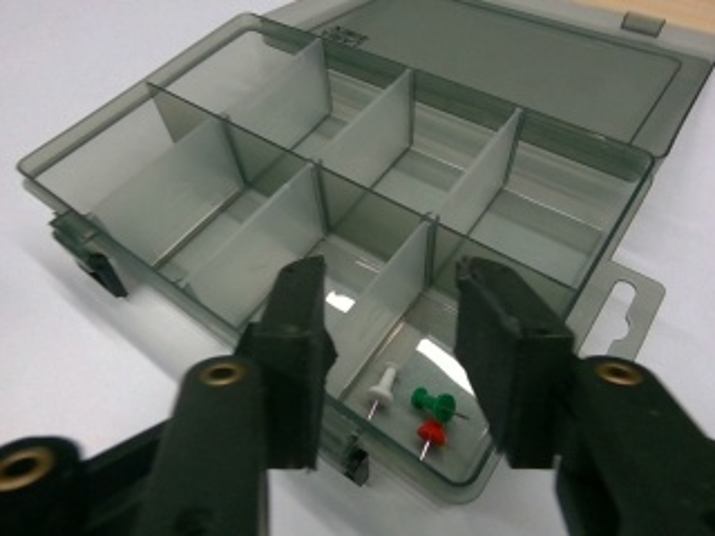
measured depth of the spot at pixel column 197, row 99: 22 cm
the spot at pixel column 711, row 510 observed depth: 4 cm
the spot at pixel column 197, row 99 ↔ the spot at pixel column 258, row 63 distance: 4 cm
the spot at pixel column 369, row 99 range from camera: 23 cm
